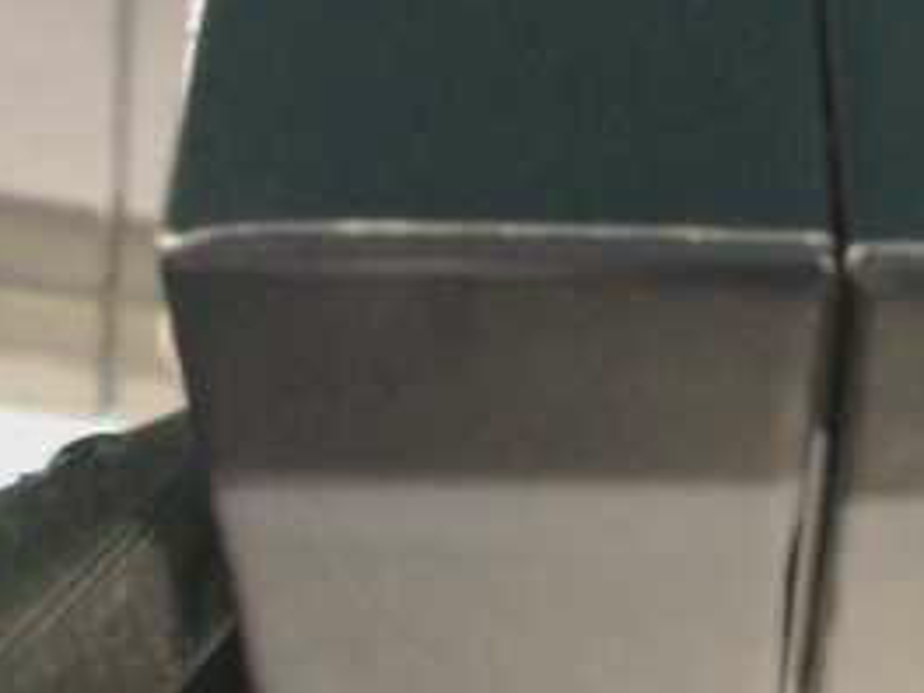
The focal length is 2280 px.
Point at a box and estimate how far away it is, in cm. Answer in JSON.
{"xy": [498, 239], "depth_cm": 8.9}
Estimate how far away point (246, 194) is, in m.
0.089
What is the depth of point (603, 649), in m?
0.111
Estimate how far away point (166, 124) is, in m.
0.301
